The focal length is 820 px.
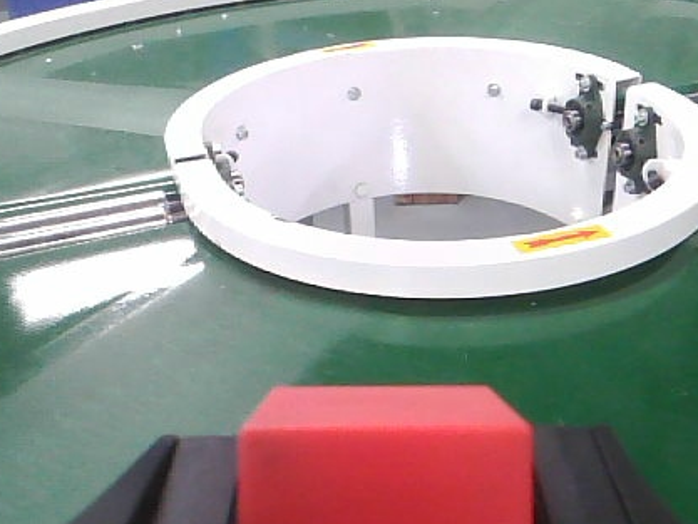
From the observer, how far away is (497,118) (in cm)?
116.0

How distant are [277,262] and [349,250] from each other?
0.226 feet

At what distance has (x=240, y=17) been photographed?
59.80 inches

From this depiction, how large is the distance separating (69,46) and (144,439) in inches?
41.36

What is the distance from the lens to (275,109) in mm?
1121

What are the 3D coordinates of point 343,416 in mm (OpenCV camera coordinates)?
(-1, 19, 99)

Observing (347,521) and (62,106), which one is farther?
(62,106)

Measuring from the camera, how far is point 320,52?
3.837 feet

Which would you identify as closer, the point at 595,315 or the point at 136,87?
the point at 595,315

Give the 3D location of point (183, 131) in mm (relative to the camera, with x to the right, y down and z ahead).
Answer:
(-183, -145, 931)

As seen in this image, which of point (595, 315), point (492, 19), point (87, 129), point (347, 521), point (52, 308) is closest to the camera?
point (347, 521)

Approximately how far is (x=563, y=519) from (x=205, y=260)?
2.229 ft

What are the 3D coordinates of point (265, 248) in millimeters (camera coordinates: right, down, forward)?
(-71, -11, 702)

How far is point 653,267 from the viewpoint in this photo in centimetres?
69.2

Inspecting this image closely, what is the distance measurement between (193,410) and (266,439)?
0.49m

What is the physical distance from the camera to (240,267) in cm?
74.1

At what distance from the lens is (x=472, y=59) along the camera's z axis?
1.16 metres

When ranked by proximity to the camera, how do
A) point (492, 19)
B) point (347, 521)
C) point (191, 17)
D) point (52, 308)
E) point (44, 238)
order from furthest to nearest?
1. point (191, 17)
2. point (492, 19)
3. point (44, 238)
4. point (52, 308)
5. point (347, 521)

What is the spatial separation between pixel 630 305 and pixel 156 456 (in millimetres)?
588

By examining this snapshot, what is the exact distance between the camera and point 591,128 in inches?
40.27

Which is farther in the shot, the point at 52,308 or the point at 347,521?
the point at 52,308

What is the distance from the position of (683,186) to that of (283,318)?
14.78 inches

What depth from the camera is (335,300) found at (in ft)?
2.24
